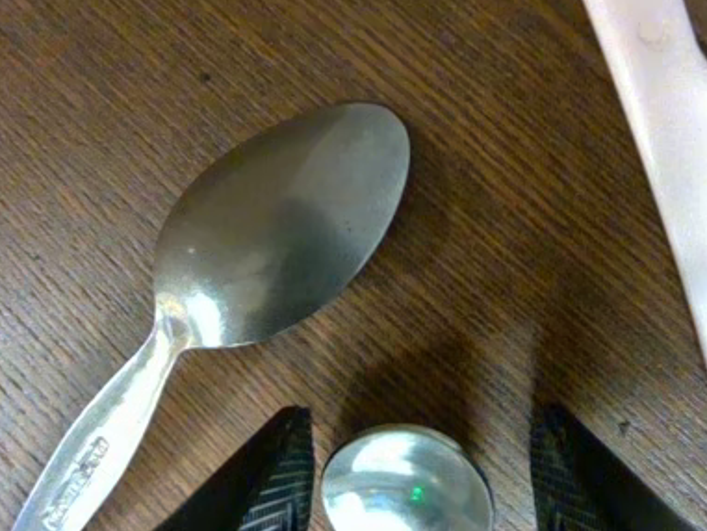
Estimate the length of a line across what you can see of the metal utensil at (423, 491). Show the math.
True span ≈ 2.6 cm
Opposite edges: (323, 491), (488, 491)
Apparent span = 488 − 323 = 165 px
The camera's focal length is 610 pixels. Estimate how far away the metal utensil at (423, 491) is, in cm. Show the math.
Distance from the camera = focal length × true span / apparent span = 610 × 2.6 / 165 = 9.6 cm
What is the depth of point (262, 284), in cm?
8.6
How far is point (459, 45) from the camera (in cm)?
9.2
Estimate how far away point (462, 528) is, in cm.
9.4
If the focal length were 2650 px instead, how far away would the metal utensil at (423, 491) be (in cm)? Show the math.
Distance from the camera = focal length × true span / apparent span = 2650 × 2.6 / 165 = 41.8 cm
